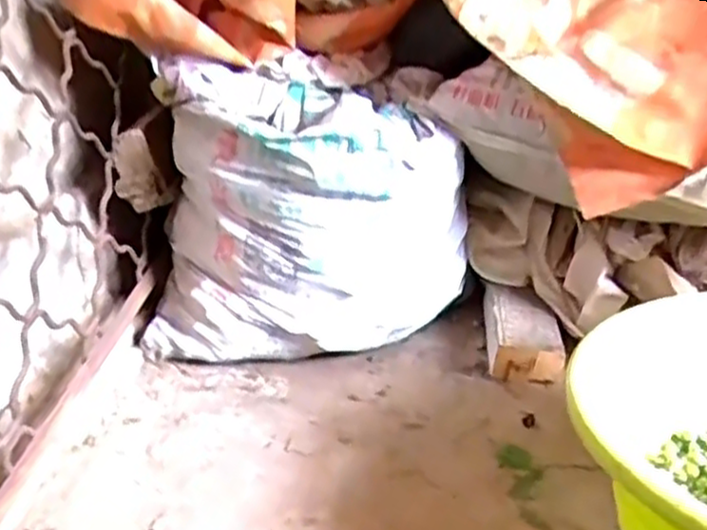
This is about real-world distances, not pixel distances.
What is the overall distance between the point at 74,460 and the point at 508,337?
0.558 meters

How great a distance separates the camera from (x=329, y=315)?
982 millimetres

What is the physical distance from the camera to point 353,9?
1018mm

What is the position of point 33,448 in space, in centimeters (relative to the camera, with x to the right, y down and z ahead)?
(-31.8, 18.3, 74.9)

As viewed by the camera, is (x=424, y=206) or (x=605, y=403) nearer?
(x=605, y=403)

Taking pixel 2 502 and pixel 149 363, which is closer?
pixel 2 502

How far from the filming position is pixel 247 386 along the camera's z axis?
103.0 cm

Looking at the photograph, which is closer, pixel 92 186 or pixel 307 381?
pixel 307 381

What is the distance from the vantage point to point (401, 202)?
0.901 m

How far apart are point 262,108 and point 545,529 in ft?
2.009

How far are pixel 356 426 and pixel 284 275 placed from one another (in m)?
0.206

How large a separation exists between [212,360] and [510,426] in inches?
16.44

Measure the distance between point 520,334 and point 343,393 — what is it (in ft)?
0.818

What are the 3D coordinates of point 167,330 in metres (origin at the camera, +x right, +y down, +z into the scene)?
(-0.262, 0.092, 1.063)

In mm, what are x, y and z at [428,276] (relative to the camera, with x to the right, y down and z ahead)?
(102, 16, 1027)

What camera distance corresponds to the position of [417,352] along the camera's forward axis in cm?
110.7

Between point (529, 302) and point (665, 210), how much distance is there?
26.8 centimetres

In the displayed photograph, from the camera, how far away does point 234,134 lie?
35.58 inches

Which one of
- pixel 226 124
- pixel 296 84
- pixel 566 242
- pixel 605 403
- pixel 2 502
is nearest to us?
pixel 2 502

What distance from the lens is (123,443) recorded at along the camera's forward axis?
0.908 m

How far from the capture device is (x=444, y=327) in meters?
1.156

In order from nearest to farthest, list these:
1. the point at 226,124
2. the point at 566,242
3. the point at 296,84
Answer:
the point at 226,124 → the point at 296,84 → the point at 566,242

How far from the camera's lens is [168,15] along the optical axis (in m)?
0.946
